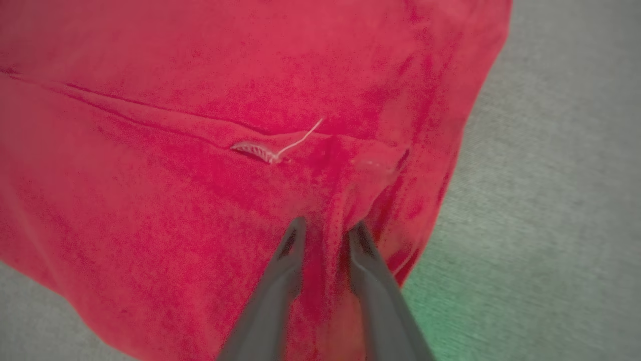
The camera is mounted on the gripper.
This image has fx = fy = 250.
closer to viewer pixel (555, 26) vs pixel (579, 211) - Pixel (579, 211)
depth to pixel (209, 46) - 13.4 centimeters
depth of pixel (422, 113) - 11.5 centimeters
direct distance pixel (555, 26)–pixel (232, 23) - 18.9 centimeters
